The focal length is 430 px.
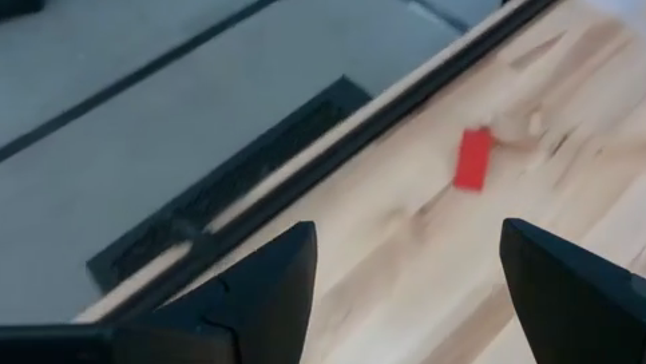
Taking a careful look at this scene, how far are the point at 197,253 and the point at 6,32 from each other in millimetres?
2254

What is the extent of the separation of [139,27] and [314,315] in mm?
1981

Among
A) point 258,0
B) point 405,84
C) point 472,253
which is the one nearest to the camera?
point 472,253

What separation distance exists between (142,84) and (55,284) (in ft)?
2.672

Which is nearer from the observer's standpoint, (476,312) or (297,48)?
(476,312)

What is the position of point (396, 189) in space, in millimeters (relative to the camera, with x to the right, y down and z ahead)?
(78, 8, 454)

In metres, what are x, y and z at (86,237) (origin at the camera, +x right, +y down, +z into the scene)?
(-0.766, 0.179, 1.501)

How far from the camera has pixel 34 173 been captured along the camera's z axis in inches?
65.67

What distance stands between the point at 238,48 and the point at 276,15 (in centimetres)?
24.9

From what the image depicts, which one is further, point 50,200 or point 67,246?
point 50,200

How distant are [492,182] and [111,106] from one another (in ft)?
5.590

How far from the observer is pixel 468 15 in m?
1.787

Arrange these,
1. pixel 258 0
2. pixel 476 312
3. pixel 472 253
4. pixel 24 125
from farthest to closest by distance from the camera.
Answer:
pixel 258 0 → pixel 24 125 → pixel 472 253 → pixel 476 312

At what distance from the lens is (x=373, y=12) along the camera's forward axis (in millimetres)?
1871

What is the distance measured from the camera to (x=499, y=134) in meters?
0.461

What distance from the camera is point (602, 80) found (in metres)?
0.489

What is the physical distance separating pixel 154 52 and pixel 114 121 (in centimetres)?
36.9

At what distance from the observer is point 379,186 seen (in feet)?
1.505

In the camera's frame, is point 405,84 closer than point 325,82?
Yes

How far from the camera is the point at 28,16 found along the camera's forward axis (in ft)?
7.027

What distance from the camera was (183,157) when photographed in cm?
160.9

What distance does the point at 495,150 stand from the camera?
0.461 metres

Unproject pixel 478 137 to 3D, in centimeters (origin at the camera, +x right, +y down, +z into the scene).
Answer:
(16.5, -4.8, 44.5)
